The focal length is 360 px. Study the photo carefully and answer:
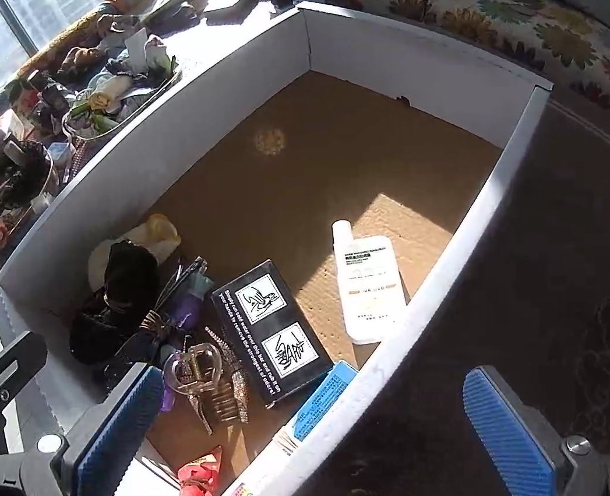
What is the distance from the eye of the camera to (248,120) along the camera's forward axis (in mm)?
415

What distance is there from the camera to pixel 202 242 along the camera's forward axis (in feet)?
1.116

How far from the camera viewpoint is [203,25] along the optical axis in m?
0.755

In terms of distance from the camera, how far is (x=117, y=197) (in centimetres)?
32.7

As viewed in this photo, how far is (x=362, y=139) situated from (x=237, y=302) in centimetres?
22.2

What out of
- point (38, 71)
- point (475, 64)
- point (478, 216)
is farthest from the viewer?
point (38, 71)

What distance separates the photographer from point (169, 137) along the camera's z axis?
0.341m

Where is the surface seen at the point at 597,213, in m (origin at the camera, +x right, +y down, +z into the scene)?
(0.316, -0.042, 0.292)

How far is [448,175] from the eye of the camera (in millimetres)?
334

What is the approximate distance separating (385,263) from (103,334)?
9.21 inches

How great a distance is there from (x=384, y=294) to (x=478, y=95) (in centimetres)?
22.8

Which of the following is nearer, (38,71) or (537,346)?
(537,346)

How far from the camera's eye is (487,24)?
24.07 inches

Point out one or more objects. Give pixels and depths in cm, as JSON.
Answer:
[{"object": "bottle", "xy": [368, 288], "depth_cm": 27.6}]

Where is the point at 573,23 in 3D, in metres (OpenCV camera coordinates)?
(0.703, -0.608, 0.604)

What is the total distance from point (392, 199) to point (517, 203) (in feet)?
0.427

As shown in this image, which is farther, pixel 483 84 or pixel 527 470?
pixel 483 84

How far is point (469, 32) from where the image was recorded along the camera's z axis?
64.8cm
